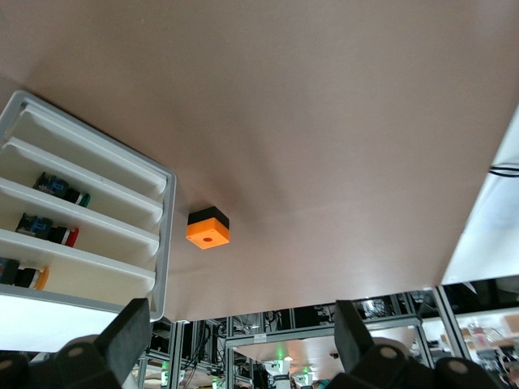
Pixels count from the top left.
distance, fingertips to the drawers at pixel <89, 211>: 40 cm
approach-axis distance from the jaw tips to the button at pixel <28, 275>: 27 cm
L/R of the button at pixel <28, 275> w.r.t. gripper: left
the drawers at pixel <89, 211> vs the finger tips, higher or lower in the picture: higher
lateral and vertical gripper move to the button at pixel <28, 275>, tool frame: 32 cm left, then 7 cm down
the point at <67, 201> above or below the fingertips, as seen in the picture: above
